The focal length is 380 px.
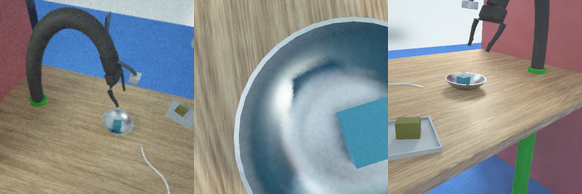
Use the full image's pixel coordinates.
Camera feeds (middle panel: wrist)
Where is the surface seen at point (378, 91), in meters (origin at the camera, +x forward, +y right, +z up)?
(0.271, 0.063, 0.004)

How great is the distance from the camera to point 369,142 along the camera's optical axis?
0.233 meters

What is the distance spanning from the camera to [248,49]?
0.927 feet

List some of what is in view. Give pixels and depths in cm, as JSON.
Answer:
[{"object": "bowl", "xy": [312, 149], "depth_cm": 27.2}, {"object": "cube", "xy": [374, 131], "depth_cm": 23.4}]

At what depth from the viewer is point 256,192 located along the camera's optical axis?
0.799 ft

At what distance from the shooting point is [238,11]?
0.934 feet

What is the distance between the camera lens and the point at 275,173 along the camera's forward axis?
0.261m

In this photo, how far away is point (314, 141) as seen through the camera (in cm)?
27.2

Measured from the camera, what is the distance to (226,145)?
280 millimetres

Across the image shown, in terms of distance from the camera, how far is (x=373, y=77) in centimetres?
27.0
